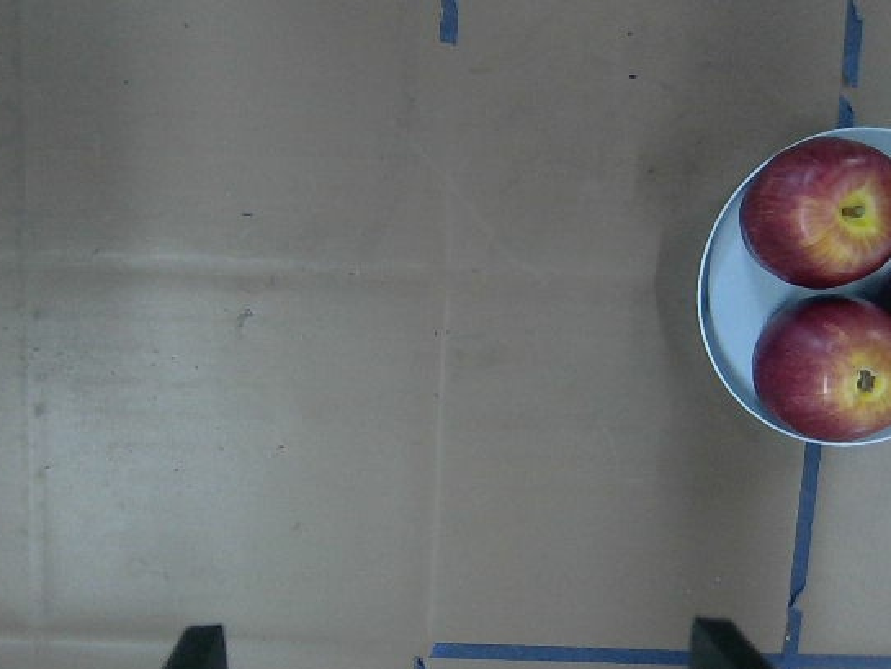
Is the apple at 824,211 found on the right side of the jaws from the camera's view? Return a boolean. true
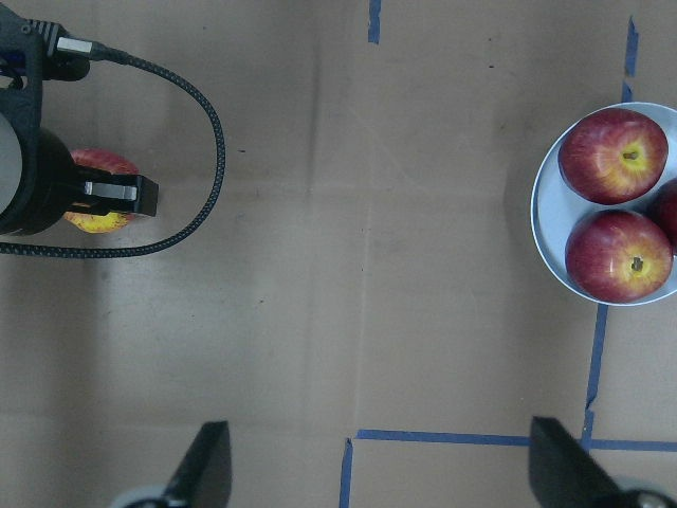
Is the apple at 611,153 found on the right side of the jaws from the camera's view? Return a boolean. true
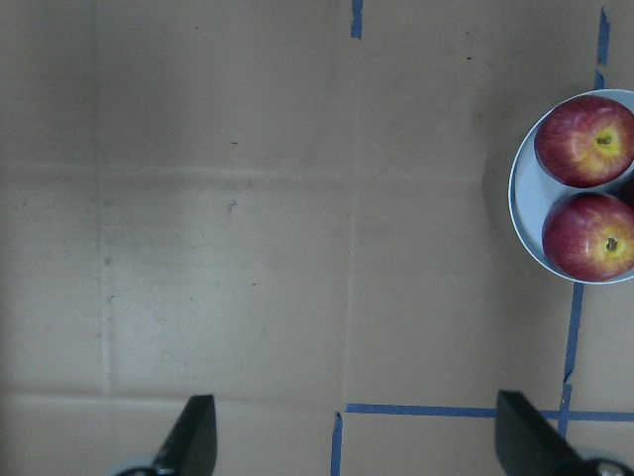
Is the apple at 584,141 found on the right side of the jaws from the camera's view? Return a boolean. true
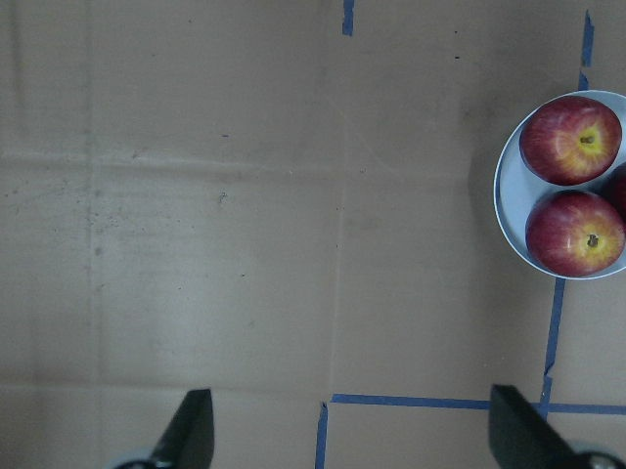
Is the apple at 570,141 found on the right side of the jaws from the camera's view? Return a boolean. true
